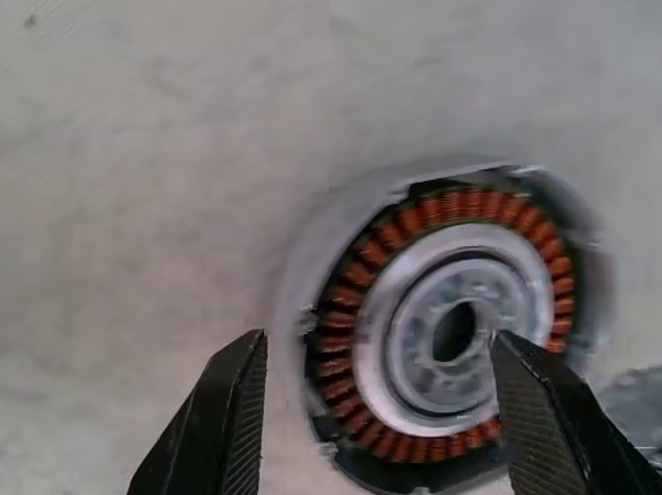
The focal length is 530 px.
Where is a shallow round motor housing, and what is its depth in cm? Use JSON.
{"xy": [433, 254], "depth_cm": 12.5}
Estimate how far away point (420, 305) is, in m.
0.126
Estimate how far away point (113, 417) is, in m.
0.127
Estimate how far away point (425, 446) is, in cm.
13.9
